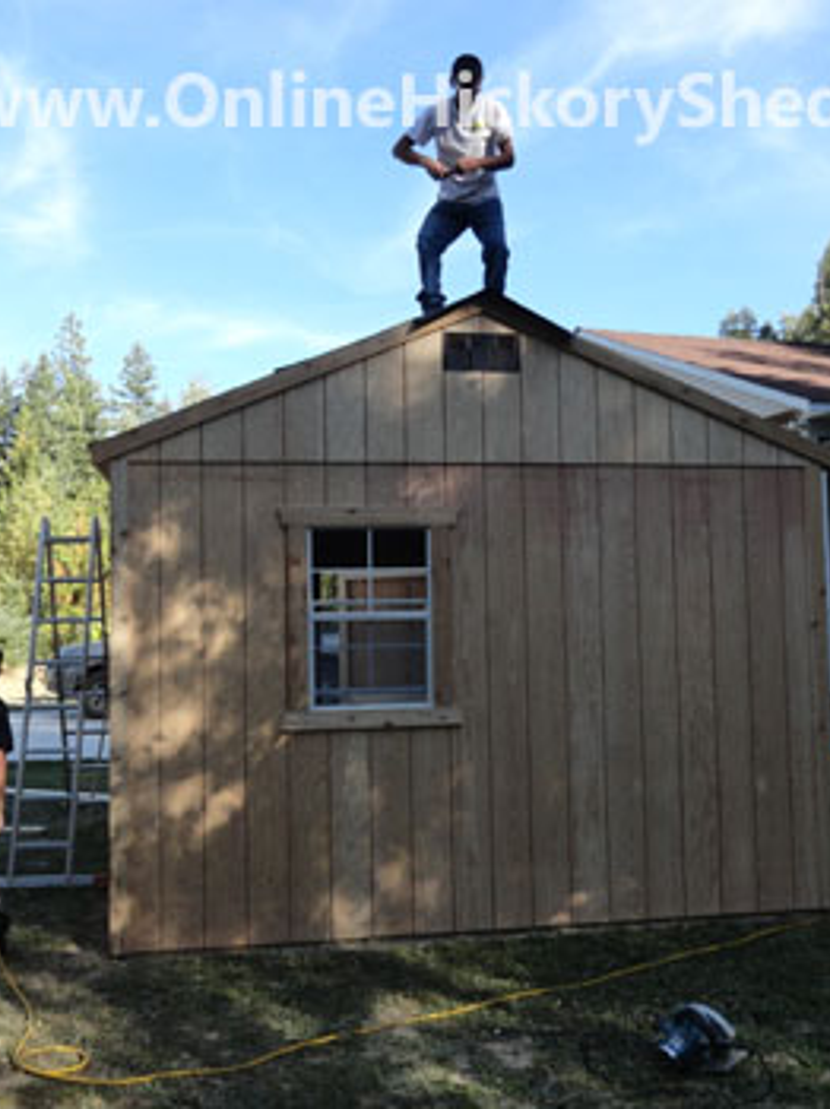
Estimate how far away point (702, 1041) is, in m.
4.16
